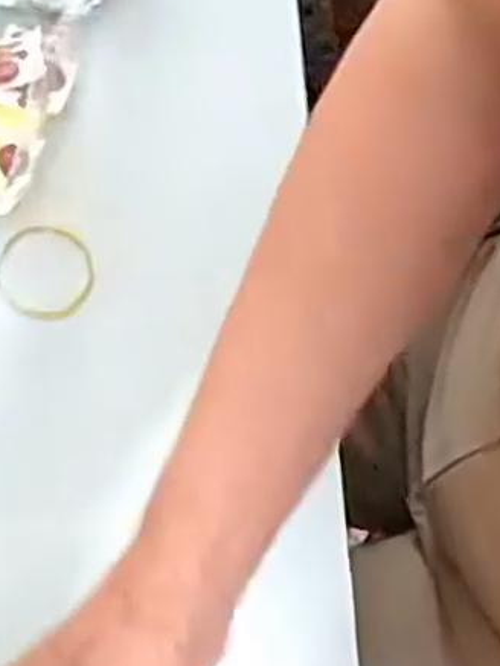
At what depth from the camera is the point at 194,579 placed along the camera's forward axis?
0.289 meters

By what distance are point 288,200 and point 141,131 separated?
19.1cm

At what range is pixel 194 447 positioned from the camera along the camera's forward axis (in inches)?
11.98

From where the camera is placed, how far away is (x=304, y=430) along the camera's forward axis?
304 millimetres

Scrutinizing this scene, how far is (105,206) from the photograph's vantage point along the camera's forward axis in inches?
18.01

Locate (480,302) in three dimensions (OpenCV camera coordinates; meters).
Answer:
(0.105, -0.014, 0.445)

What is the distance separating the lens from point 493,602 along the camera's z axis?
17.64 inches

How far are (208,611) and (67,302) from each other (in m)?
0.188

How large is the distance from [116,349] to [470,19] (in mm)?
209

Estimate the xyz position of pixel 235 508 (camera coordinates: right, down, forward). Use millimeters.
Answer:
(-4, 51, 295)

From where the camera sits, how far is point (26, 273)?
440 mm

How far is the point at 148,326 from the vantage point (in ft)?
1.445

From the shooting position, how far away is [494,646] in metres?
0.455

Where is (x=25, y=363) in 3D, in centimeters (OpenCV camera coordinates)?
(-9.5, 1.2, 42.8)

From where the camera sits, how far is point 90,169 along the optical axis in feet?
1.521
